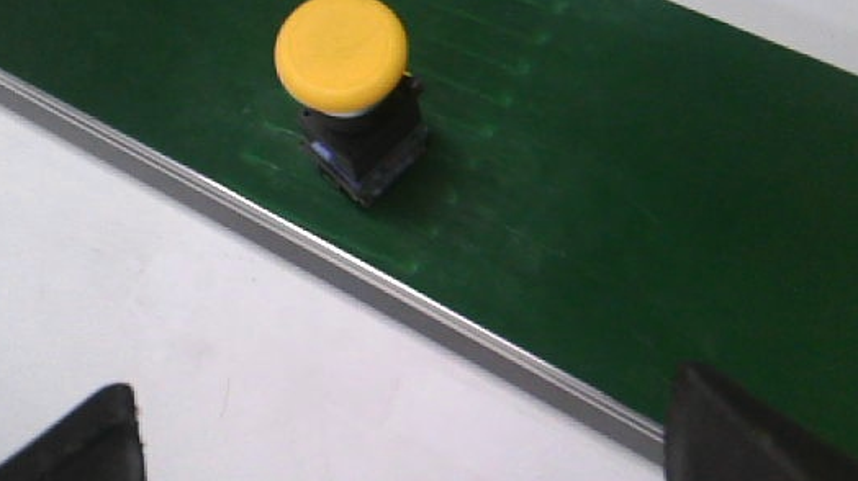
Looking down the gripper's axis, the fingertips are behind the yellow round-capped push button by 0.124 m.
In my own camera frame, to point at the yellow round-capped push button I have to go up.
